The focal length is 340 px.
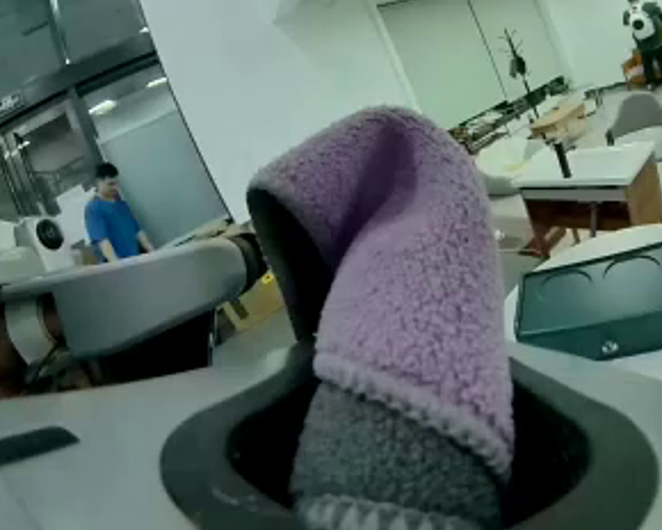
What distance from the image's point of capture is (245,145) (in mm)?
3286

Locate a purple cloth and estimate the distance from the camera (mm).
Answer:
[393,266], 81 mm

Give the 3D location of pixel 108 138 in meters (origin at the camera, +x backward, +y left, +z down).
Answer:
(-3.158, 2.285, -1.123)

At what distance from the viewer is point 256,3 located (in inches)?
115.48

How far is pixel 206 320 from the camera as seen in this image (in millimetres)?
153

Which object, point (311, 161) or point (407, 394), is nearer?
point (407, 394)

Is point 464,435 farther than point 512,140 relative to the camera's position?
No

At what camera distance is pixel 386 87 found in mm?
3573

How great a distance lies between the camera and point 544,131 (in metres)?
3.470

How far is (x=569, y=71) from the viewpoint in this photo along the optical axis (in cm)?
435.7

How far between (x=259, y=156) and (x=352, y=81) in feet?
4.353

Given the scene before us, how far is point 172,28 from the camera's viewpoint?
279.1 centimetres

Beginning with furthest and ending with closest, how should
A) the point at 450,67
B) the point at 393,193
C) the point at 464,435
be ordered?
the point at 450,67
the point at 393,193
the point at 464,435

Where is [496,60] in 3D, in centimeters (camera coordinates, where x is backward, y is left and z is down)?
(-412.0, -241.6, -299.3)

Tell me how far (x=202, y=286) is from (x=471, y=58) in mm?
5196

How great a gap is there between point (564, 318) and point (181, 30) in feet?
12.400

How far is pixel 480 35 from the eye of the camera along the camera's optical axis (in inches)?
155.56

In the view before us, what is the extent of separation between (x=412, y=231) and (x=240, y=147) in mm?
3504
